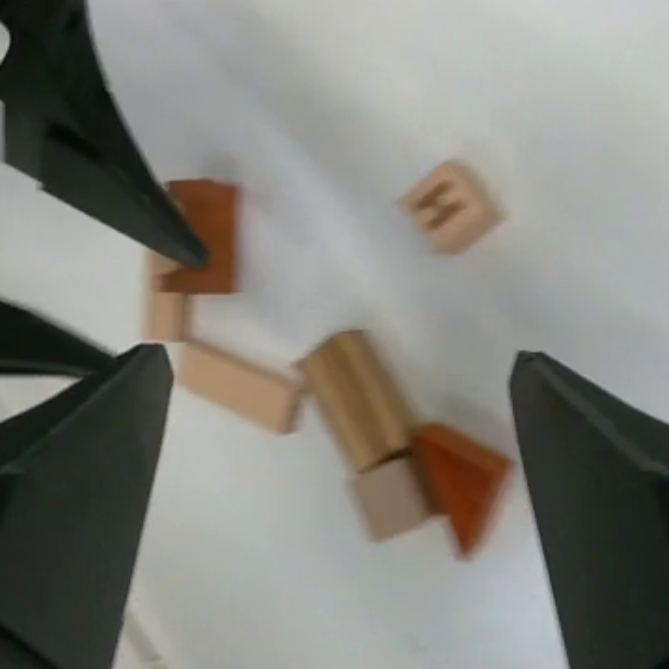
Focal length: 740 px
One person says the tan block @ (265, 395) is left of the reddish-brown block @ (464, 470) in the camera view; another says right. Which word did the correct person use: right or left?
Left
A tight bounding box around the reddish-brown block @ (464, 470) must grow to also include the tan block @ (265, 395). Which side edge has to be pushed outward, the left or right one?
Left
If I crop the image to keep only what lies left of the gripper, will the small cube @ (451, 207) still be in the crop?
No
